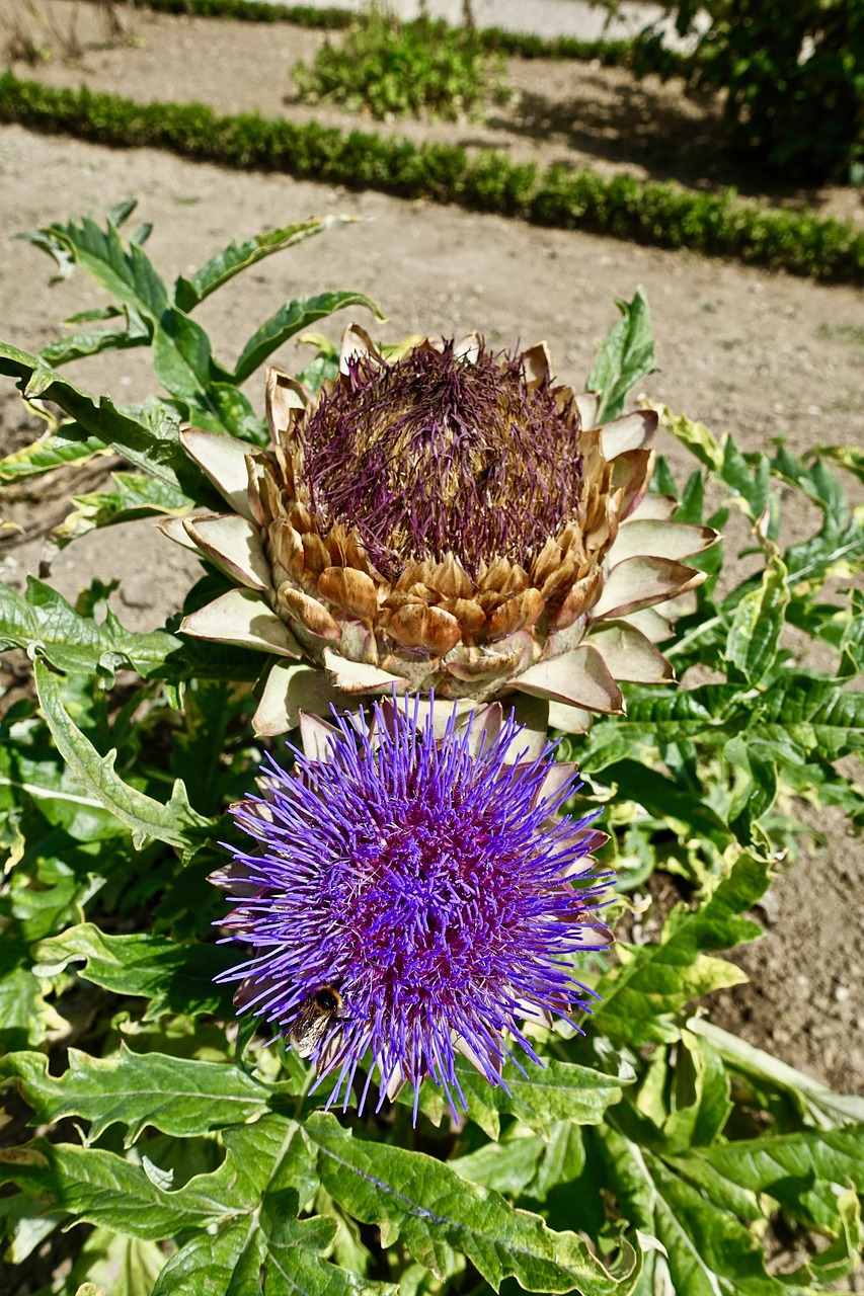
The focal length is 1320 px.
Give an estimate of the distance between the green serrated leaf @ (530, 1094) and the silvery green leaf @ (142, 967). roughly 11.3 cm
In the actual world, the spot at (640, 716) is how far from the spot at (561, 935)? roughly 9.0 cm
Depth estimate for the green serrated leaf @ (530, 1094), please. roughly 35.2 cm
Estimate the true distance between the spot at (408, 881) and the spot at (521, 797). roughly 3.5 cm
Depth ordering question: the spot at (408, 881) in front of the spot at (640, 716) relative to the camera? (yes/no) yes
